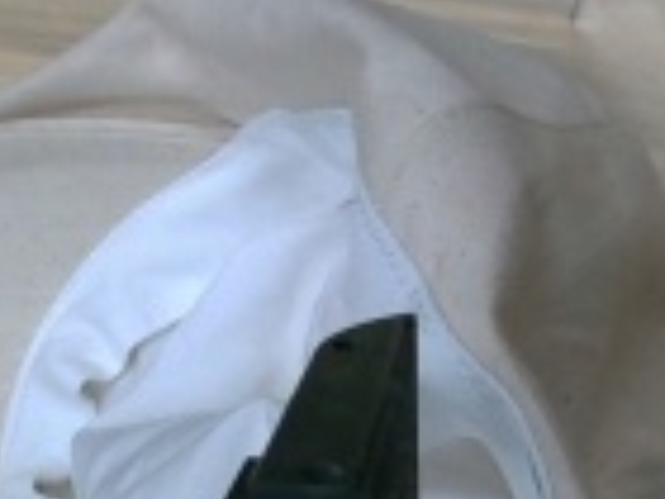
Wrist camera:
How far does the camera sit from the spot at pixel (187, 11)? 24.2 centimetres
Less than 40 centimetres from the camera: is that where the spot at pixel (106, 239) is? Yes
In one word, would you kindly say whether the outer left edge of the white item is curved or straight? Curved
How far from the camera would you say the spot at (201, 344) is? 27.0 centimetres
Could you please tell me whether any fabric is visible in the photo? Yes, there is fabric in the photo.
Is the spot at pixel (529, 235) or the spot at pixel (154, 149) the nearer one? The spot at pixel (529, 235)
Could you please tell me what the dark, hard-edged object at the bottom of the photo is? Part of the gripper
